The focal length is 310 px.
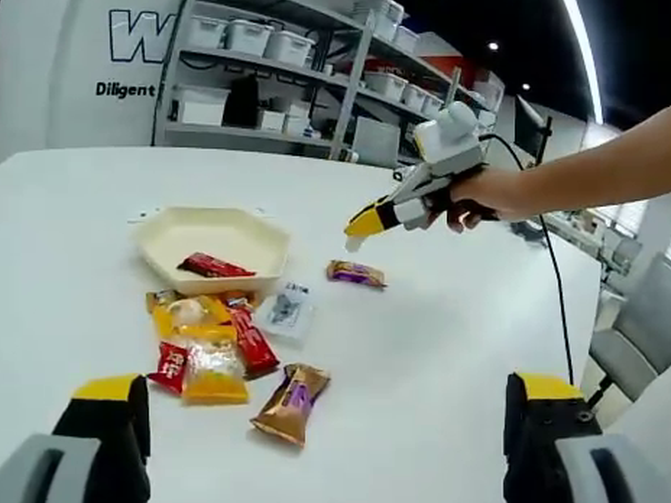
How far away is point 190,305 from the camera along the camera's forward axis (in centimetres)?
26.8

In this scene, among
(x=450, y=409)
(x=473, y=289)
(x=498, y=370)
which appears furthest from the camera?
(x=473, y=289)

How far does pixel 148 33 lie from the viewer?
164.9 centimetres

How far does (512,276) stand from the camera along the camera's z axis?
2.086 feet

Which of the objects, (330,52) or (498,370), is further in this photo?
(330,52)

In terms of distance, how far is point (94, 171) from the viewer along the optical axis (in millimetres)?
556

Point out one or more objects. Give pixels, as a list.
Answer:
- black cable (560, 289)

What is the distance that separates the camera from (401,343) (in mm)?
337

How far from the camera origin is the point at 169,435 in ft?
0.55

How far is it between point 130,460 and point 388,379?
10.32 inches

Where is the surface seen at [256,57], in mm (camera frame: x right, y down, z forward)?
(-553, -1377, 1804)

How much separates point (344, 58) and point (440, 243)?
2754 millimetres

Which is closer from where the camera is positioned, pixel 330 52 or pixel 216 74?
pixel 216 74

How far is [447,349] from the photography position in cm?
34.6

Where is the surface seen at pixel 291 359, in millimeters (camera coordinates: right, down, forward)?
(-41, 102, 274)

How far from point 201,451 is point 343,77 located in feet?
9.42

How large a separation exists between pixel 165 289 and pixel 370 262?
1.055 feet

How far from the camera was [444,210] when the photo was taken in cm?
33.8
